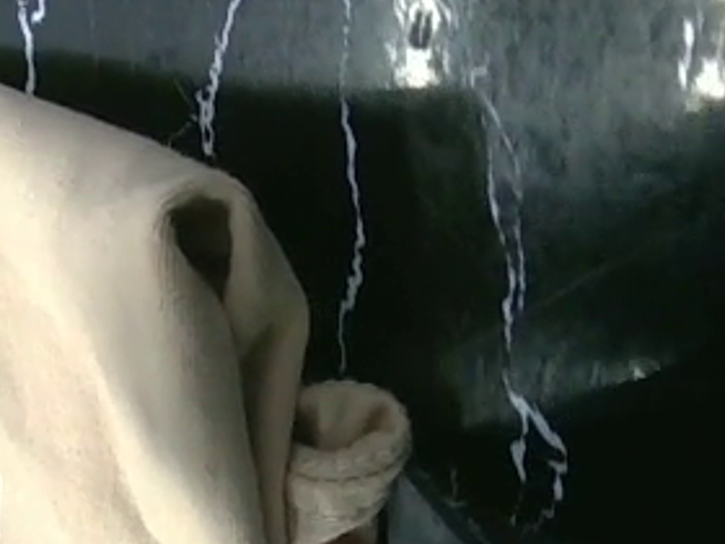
### Tell me which of the point at column 330, row 262 and the point at column 493, row 180 sits nearer to the lens. Format: JSON
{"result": "point at column 493, row 180"}

### is the point at column 195, row 301 nearer to camera compared to the point at column 537, row 45
Format: JSON
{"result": false}

### i need the depth for the point at column 666, row 281
In centimetres, please. Format: JSON
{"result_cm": 11.5}

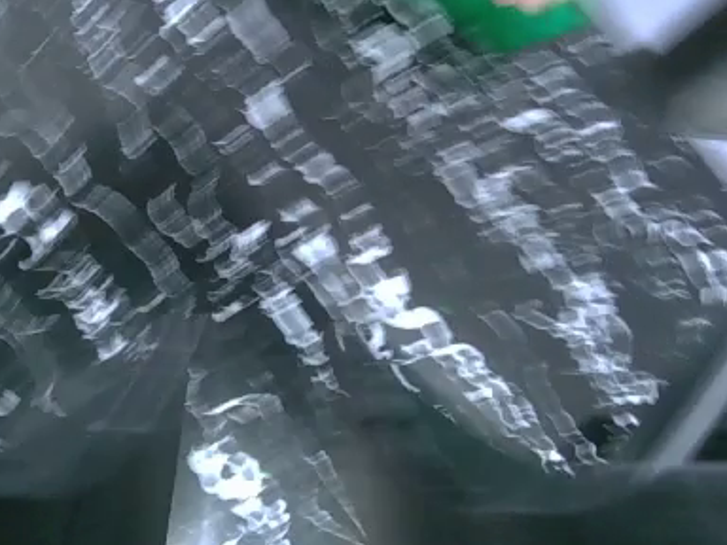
### Tell me which of the point at column 718, row 523 and the point at column 252, row 341 sits nearer to the lens. Format: JSON
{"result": "point at column 718, row 523"}

### is the point at column 269, row 209 nearer to camera compared to the point at column 63, row 330
Format: JSON
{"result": false}

### i need the depth for the point at column 669, row 337
In centimetres, please. Format: JSON
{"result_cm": 65.3}

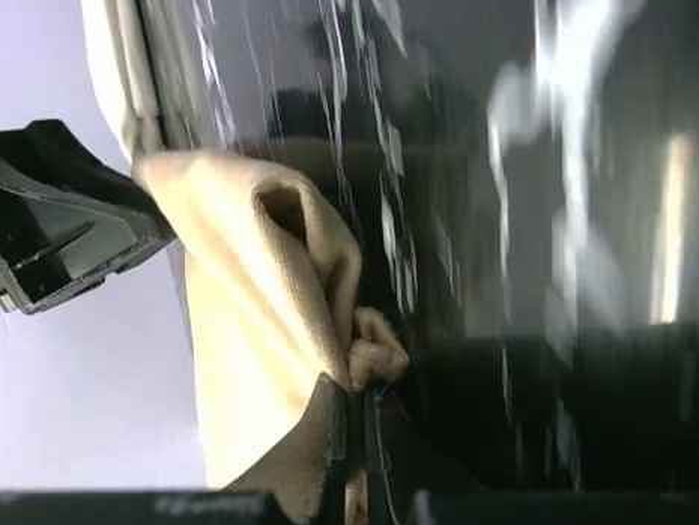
### Tell me which of the point at column 550, row 303 and the point at column 358, row 20 sits nearer to the lens. Format: JSON
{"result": "point at column 550, row 303"}

### is the point at column 75, row 349 nearer to camera compared to the point at column 187, row 89
Format: JSON
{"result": false}

### i need the depth for the point at column 308, row 197
In centimetres, please. Format: JSON
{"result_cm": 13.9}

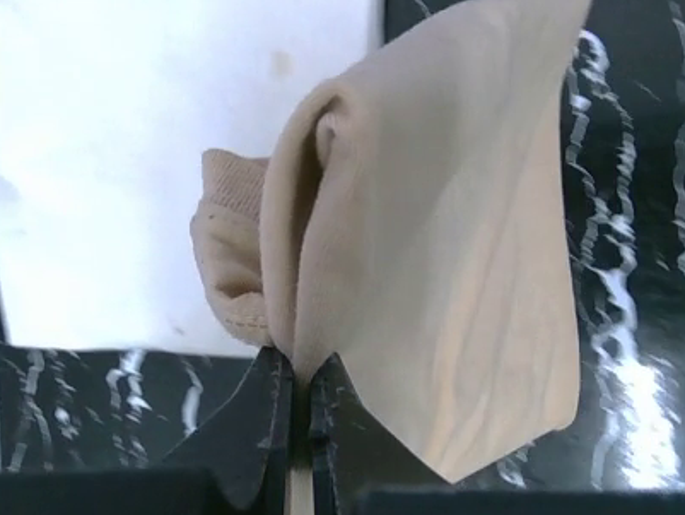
### Tell me which of the point at column 241, row 96 and the point at column 195, row 445 sits nearer to the lens. Format: JSON
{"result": "point at column 195, row 445"}

### is the point at column 658, row 170 nearer to camera compared to the point at column 462, row 84
Format: JSON
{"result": false}

### i need the depth for the point at column 598, row 457
In centimetres, please. Format: JSON
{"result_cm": 35.4}

